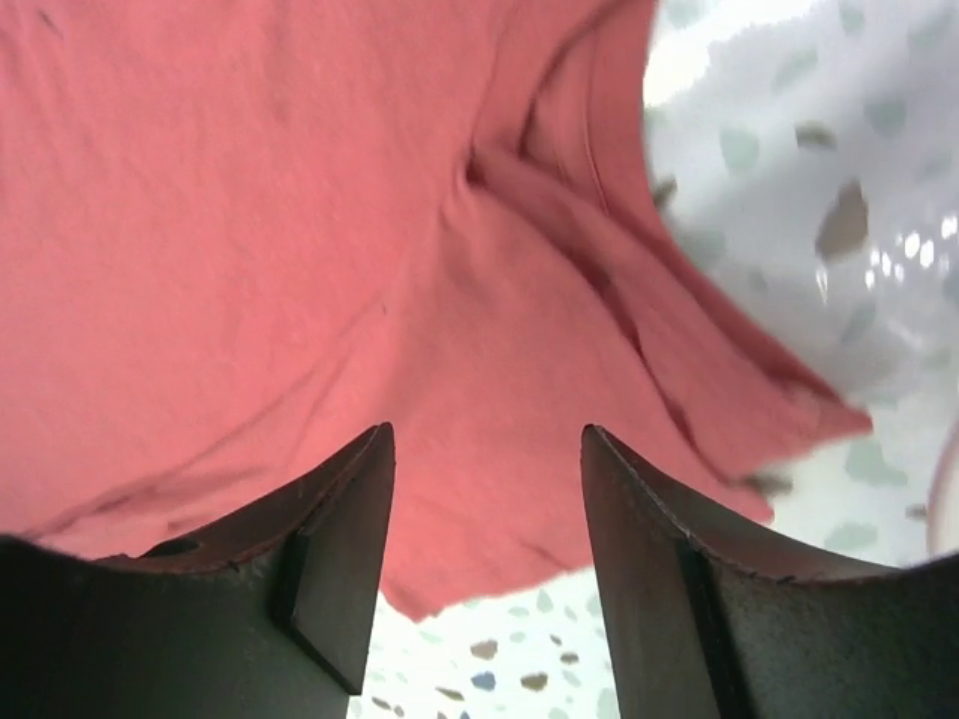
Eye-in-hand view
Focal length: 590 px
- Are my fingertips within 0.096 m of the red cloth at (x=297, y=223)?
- no
